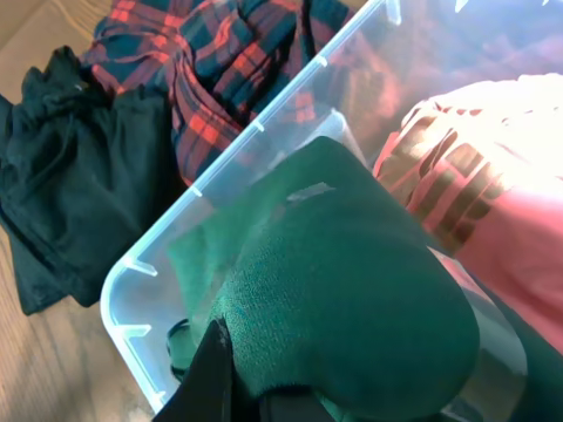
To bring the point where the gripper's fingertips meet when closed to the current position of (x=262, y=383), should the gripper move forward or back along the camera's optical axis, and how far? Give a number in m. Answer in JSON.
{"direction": "back", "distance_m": 0.025}

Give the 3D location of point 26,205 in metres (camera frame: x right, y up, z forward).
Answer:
(-0.241, 0.005, 0.337)

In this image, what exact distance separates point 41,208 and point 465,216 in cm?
35.0

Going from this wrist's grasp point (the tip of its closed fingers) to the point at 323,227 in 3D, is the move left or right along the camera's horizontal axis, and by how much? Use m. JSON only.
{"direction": "right", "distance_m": 0.021}

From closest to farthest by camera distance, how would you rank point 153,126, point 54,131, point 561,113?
point 561,113 → point 153,126 → point 54,131

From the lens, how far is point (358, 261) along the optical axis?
0.100 m

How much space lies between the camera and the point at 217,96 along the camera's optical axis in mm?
328

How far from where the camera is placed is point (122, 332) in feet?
0.638

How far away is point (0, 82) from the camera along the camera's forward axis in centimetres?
54.6

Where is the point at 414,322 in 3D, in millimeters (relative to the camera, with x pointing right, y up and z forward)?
(31, -26, 93)

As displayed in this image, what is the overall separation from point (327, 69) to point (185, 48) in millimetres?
213

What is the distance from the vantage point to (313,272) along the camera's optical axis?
0.096 metres

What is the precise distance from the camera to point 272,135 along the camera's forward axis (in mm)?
216

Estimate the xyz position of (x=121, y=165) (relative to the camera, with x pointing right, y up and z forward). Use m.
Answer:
(-0.146, 0.041, 0.333)

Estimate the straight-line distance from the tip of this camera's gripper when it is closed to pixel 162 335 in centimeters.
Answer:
13.9

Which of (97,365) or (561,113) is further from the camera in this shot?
(97,365)

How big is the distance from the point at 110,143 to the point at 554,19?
326mm

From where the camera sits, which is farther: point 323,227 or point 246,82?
point 246,82

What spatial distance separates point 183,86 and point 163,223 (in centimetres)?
18.0

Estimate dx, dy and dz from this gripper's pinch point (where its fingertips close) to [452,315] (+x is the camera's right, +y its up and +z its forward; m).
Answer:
(0.051, 0.008, 0.004)

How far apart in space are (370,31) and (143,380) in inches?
8.76

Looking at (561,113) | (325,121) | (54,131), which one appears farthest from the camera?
(54,131)

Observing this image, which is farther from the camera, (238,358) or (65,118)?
(65,118)

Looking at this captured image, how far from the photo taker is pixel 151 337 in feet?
0.680

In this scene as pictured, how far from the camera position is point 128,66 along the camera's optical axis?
0.407 meters

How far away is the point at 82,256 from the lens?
339 millimetres

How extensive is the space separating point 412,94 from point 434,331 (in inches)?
8.55
